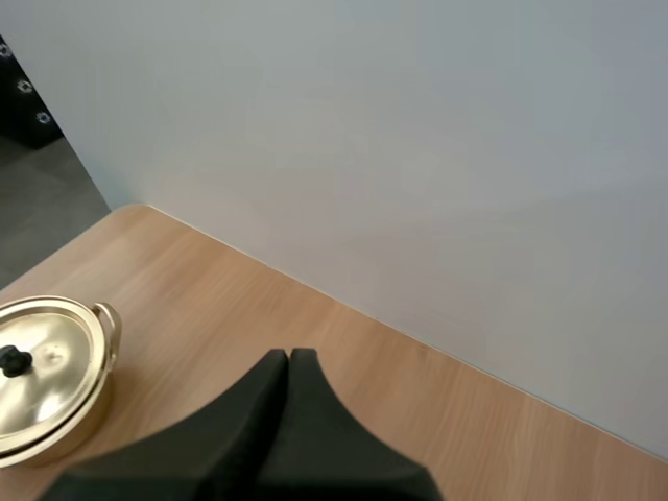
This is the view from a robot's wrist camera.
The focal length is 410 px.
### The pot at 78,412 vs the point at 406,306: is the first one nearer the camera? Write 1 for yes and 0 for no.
1

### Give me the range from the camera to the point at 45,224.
165.3 centimetres

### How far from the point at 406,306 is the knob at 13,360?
42.7 centimetres

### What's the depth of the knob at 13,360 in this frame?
40.5 centimetres

